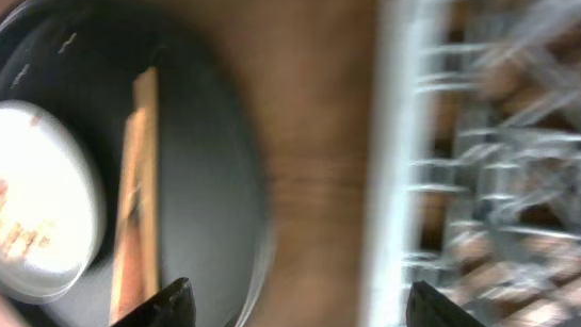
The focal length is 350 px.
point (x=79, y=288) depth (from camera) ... 35.5 centimetres
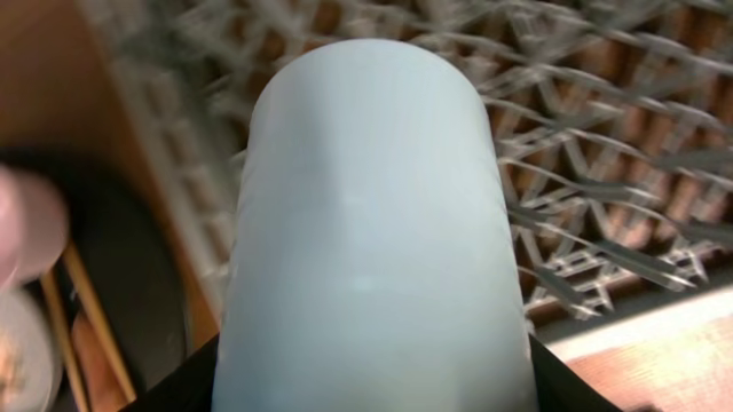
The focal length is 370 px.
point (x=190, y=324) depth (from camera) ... 37.1 centimetres
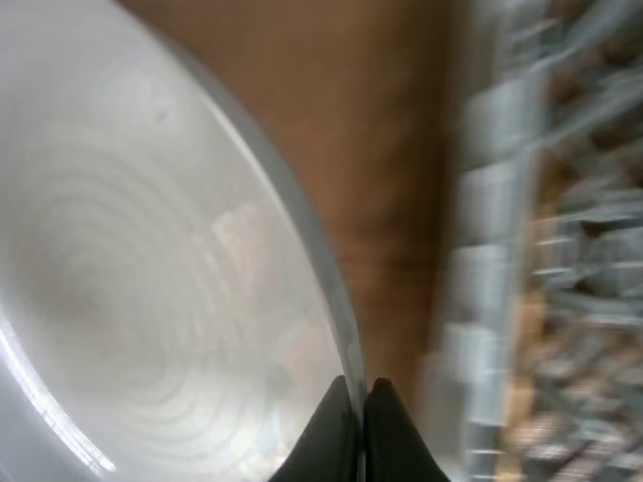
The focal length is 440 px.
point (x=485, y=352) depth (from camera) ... 18.7 centimetres
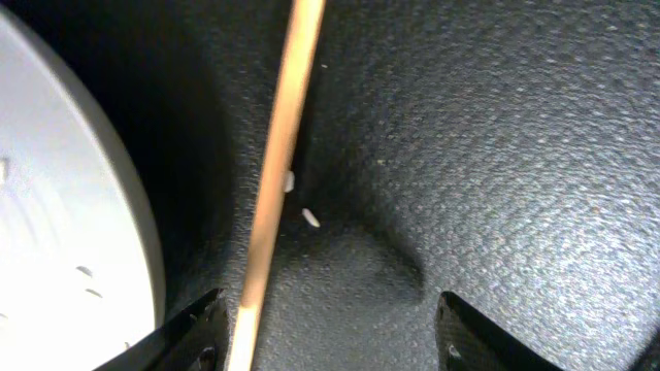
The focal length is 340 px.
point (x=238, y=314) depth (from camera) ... 11.0 centimetres
